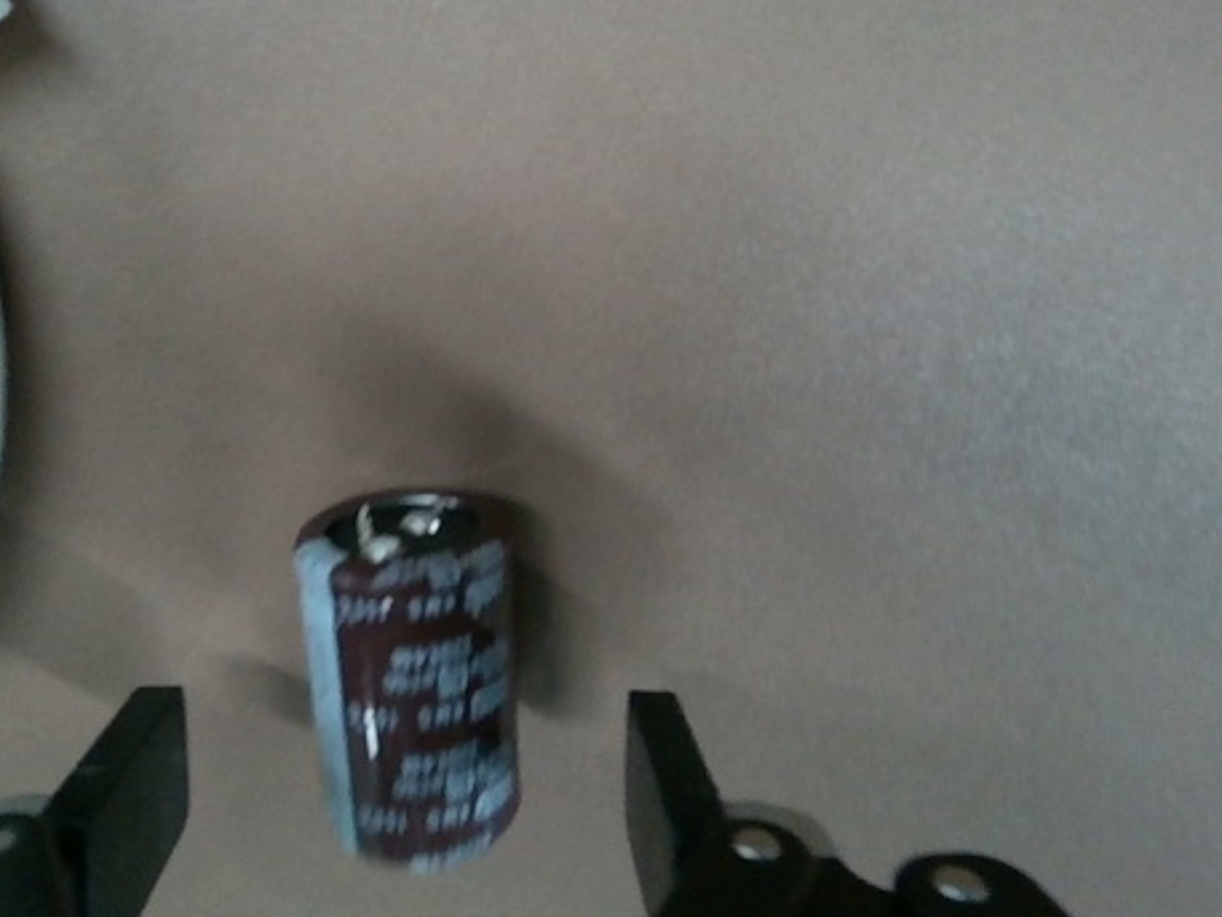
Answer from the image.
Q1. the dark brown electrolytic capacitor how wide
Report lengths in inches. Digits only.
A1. 1.1

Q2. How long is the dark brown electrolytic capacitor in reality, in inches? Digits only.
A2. 2.1

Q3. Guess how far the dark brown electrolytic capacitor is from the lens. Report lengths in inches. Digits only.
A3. 5.3

